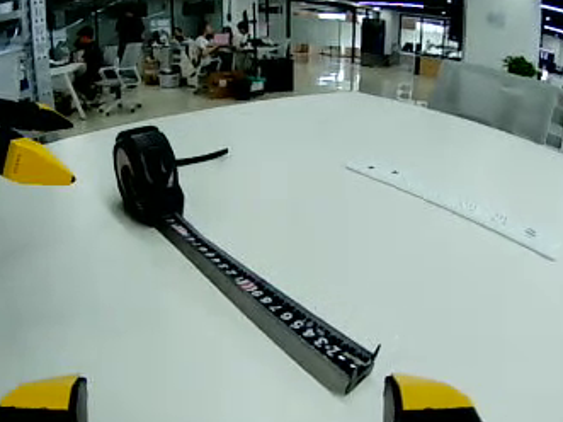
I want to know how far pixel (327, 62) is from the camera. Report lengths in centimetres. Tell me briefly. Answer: The z-distance from the camera to pixel (327, 62) is 526.3 centimeters.
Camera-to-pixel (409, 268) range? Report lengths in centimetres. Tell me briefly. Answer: In this image, the depth of pixel (409, 268) is roughly 29.0 centimeters.
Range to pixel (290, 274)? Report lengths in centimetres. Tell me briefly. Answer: Pixel (290, 274) is at a depth of 27.8 centimeters.
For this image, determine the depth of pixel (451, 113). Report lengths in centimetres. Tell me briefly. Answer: The depth of pixel (451, 113) is 111.2 centimeters.
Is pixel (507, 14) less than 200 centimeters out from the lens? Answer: no
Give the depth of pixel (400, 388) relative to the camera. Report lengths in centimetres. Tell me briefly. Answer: The camera is separated from pixel (400, 388) by 8.5 centimeters.
